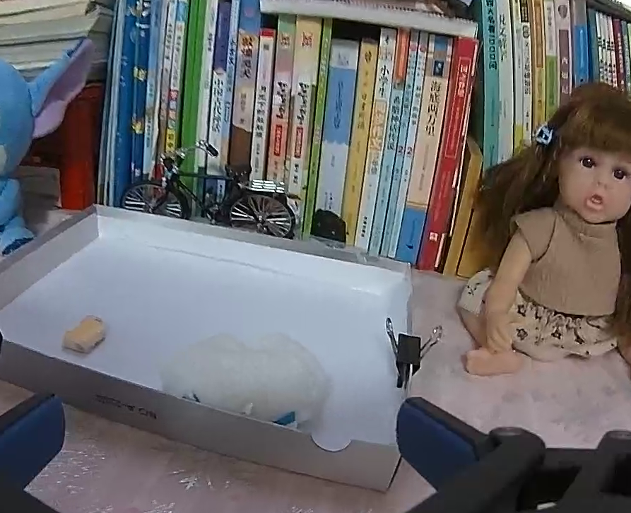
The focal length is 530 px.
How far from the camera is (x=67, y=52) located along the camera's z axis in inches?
16.00

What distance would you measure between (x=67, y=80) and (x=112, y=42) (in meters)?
0.07

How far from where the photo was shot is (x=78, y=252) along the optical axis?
444 mm

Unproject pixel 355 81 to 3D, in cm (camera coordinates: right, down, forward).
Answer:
(4.2, -17.1, 50.0)

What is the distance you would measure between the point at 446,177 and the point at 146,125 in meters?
0.30

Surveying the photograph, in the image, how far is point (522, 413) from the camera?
0.34 m

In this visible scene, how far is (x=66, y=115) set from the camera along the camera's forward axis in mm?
475

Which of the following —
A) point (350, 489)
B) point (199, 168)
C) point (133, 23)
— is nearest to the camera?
point (350, 489)

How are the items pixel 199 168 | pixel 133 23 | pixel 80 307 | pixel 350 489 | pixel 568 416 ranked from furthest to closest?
pixel 199 168, pixel 133 23, pixel 80 307, pixel 568 416, pixel 350 489

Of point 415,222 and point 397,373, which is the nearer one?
point 397,373

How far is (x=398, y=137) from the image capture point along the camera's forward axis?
50.5 cm

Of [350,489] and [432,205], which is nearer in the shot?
[350,489]

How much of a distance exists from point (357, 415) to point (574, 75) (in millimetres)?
405

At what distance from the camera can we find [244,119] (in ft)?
1.68

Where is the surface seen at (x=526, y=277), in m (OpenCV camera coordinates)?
(0.174, 0.016, 0.408)

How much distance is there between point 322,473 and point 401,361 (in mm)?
91

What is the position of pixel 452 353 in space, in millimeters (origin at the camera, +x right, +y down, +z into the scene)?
(107, 73, 391)

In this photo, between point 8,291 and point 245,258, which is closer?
point 8,291

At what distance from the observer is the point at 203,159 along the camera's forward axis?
521mm

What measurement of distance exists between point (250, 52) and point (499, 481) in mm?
477

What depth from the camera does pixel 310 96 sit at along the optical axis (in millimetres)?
497

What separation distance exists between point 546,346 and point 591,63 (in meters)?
0.29

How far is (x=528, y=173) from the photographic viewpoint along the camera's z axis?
0.40m
